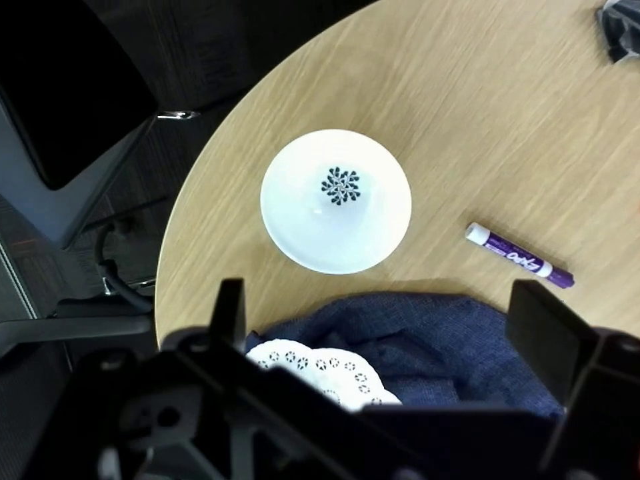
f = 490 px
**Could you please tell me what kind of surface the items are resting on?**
The items are resting on a light wood-grain tabletop with a curved edge.

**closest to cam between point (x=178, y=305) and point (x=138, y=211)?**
point (x=178, y=305)

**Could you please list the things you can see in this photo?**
I can see a white bowl with a dark floral design, a purple-and-white marker, a dark blue cloth, a white scalloped item with a dark pattern, a wooden table, part of a dark object in the top right corner, dark office-style chairs and the black gripper.

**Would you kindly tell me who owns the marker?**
I'm sorry, but the photo doesn't show who owns the marker, so I can't tell.

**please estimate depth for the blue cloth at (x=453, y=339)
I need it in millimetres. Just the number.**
580

